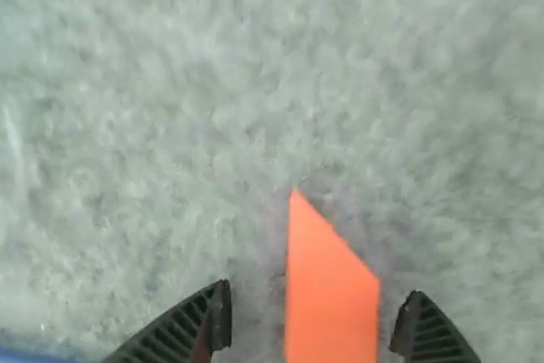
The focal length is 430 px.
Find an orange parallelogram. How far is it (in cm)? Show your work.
Position in the image: (332, 287)
Opposite edges: (285, 317), (376, 319)
Apparent span = √((376 − 285)² + (319 − 317)²) = 91 px
True span ≈ 2.6 cm
Distance = focal length × true span ÷ apparent span = 430 × 2.6 ÷ 91 = 12.3 cm
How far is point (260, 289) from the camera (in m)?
0.12
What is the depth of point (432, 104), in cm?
12.9
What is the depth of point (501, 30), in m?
0.13
